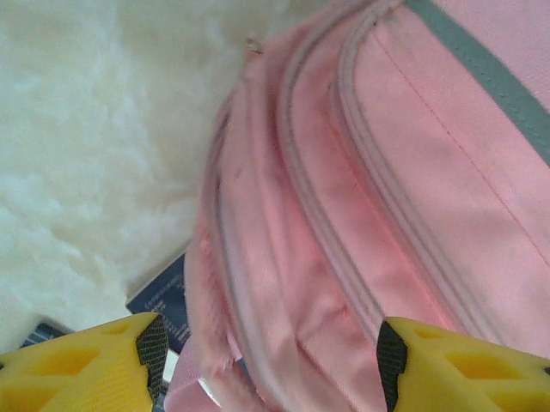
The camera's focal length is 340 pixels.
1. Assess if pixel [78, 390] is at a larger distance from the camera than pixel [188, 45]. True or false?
False
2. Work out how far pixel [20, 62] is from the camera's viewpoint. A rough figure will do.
9 inches
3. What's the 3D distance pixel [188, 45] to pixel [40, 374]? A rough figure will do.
10 inches
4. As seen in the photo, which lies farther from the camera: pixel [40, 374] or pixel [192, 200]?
Pixel [192, 200]
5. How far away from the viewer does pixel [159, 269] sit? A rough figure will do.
10 inches
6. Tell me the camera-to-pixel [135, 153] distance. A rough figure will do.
10 inches
